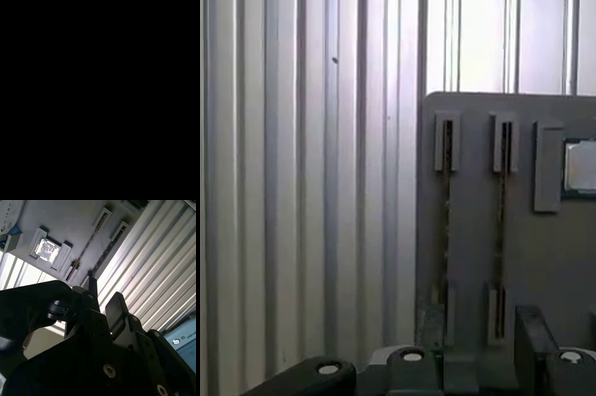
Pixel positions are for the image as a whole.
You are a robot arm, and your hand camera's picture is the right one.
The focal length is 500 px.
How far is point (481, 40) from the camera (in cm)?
32.6
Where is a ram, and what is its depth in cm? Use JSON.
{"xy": [449, 235], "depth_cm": 32.5}
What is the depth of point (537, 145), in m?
0.313
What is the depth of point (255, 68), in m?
0.324
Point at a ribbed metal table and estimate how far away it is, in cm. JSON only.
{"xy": [268, 173], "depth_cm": 32.9}
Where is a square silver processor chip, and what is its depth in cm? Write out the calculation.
Position in the image: (591, 164)
Opposite edges: (590, 140), (590, 194)
Apparent size = 194 - 140 = 54 px
Physical size ≈ 3.4 cm
Depth = focal length · physical size / apparent size = 500 · 3.4 / 54 = 31.5 cm
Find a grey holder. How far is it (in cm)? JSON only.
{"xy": [544, 274], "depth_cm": 32.8}
